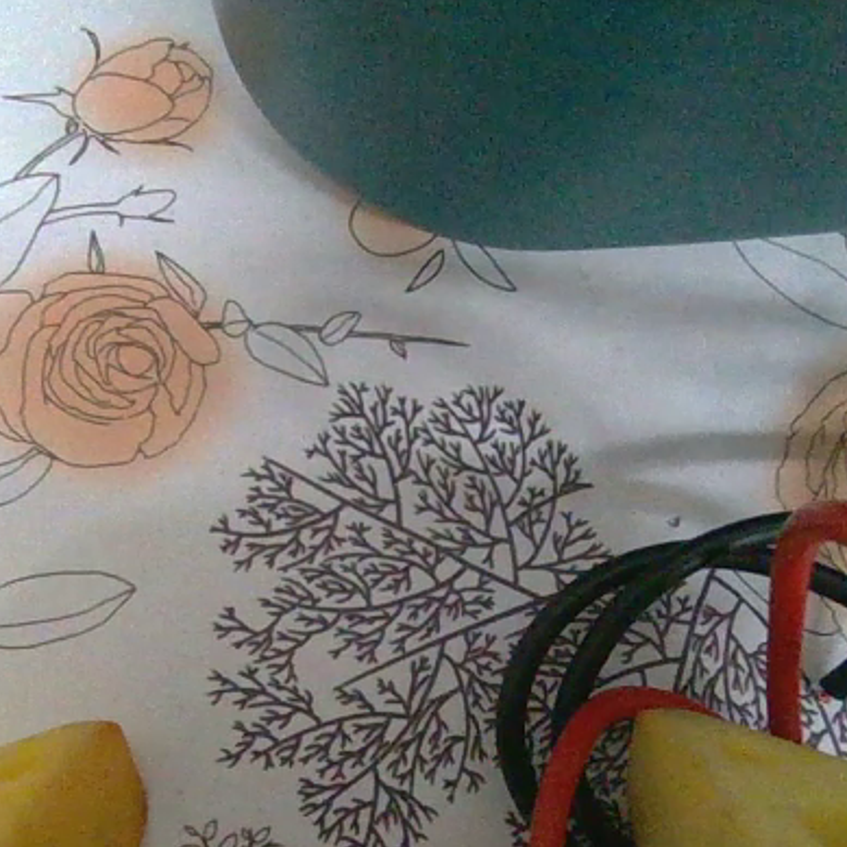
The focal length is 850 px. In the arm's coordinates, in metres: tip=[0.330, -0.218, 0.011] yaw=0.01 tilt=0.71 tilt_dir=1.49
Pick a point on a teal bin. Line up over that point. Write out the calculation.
Teal bin: at (510, 86)
Going straight down, the gripper lands at: (370, 760)
Error right in the image ≈ 0.010 m
Error up in the image ≈ 0.057 m
Image right, in the arm's axes = (cos(yaw), sin(yaw)) = (cos(0.01), sin(0.01)) = (1.000, 0.010)
Image up, in the arm's axes = (-sin(yaw), cos(yaw)) = (-0.010, 1.000)
Move = error right × image right + error up × image up = 0.010 × (1.000, 0.010) + 0.057 × (-0.010, 1.000) = (0.009, 0.057) m
Goal = tip + move = (0.330, -0.218) + (0.009, 0.057) = (0.339, -0.161) m
Length of the move = √(0.009² + 0.057²) = 0.058 m
Lined up before the move (within 0.02 m)? 0.058 ≥ 0.02, so no
